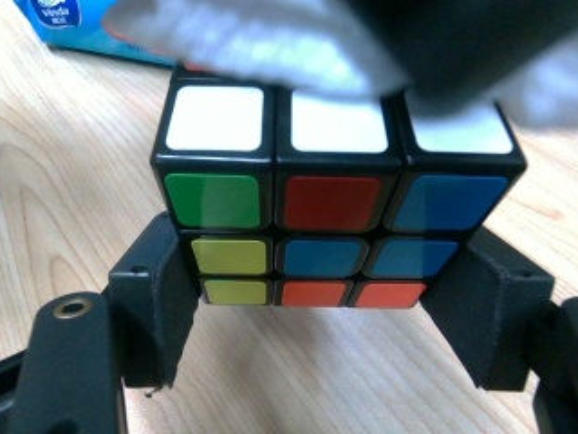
If this photo were printed and then turned round through a half circle, which side would the blue pack be on, left or right?
Right
Reading the picture as a north-up map, is the colour cube located at (331, 194) further north than the blue pack?
No
Once the image is turned upside down by a half-turn rotation, is the blue pack on the left or right of the colour cube located at (331, 194)?
Right
To make 'the blue pack is ___ the camera than the colour cube located at (331, 194)' false, which would you put in the blank, farther from or closer to?
Closer to
If a torch held at the camera lights two identical objects, which ends up lit more weakly, the colour cube located at (331, 194) or the blue pack?
The blue pack
